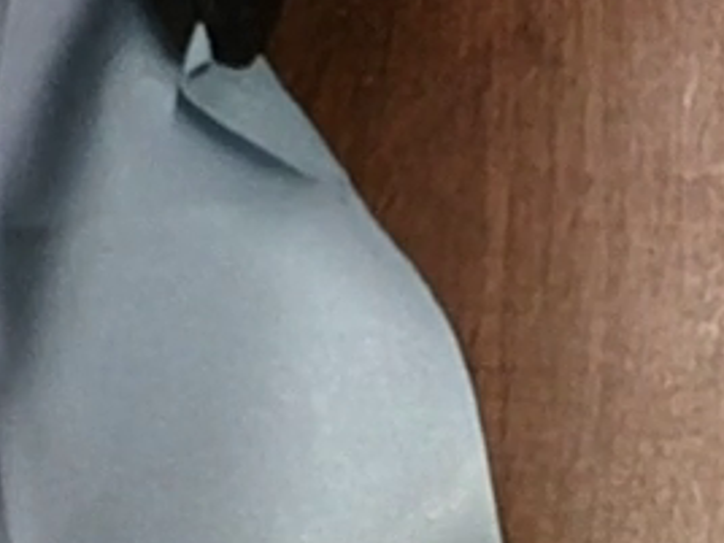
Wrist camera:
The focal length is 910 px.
- From this vantage point, how far off is the light-blue square cloth at (101, 422)? (in inches) Digits only.
= 5.1
- Checking: how far is the spot at (139, 341) from my camera right now? (in inches) Digits only.
= 5.2
- Let me check the distance from the light-blue square cloth at (101, 422) to the spot at (244, 363). (in inches) Digits only.
= 0.9
